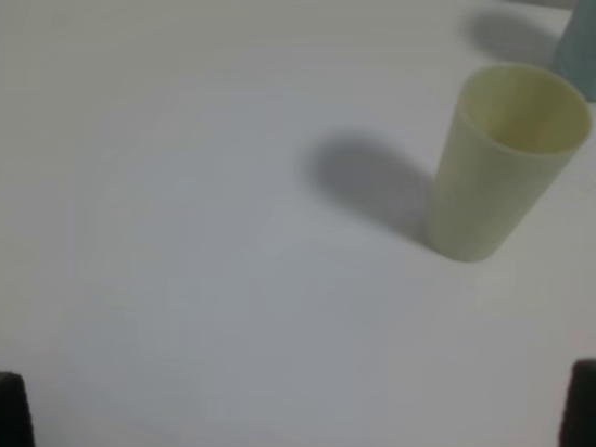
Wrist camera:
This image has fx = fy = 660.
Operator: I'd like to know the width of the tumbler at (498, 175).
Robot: Best guess: 0.056 meters.
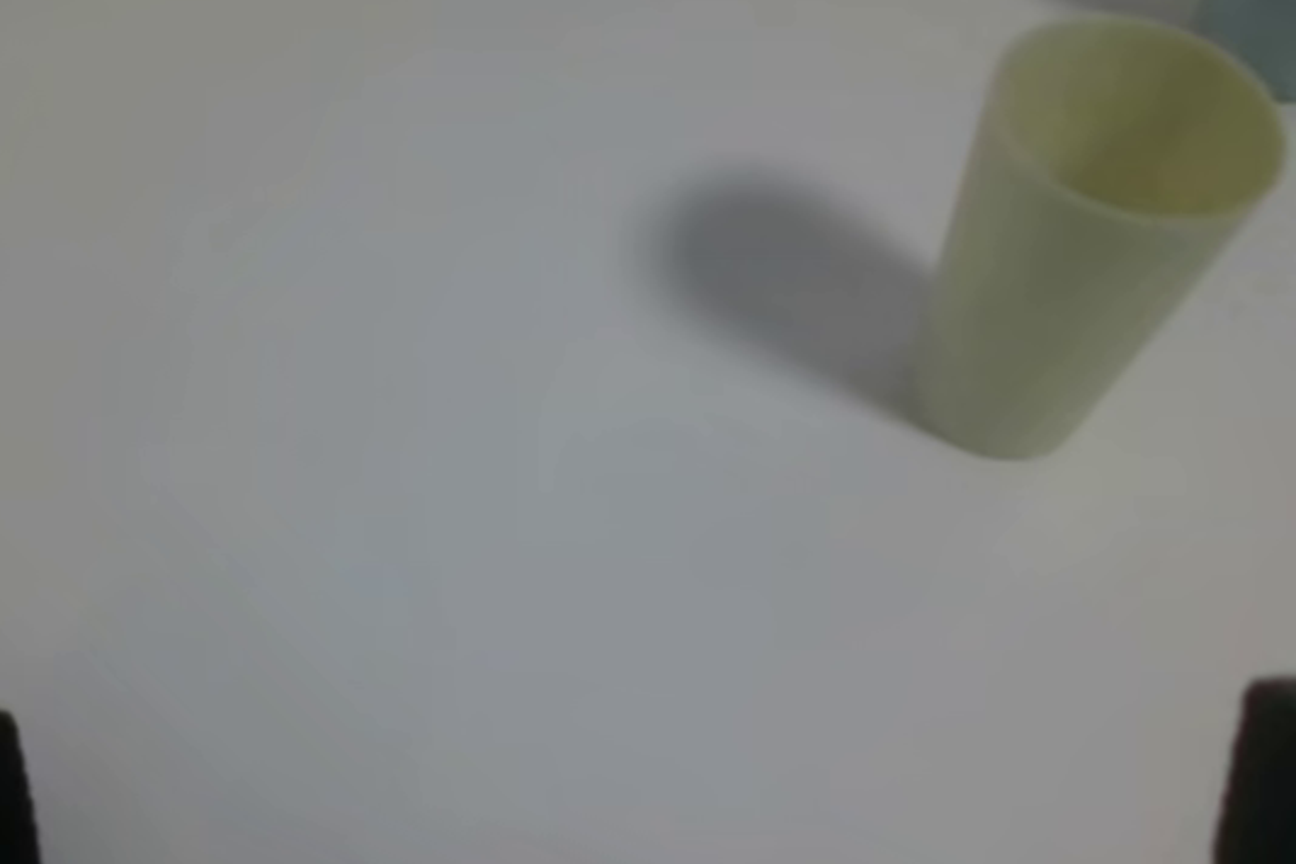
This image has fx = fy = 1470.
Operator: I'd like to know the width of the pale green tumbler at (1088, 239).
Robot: Best guess: 0.057 meters.
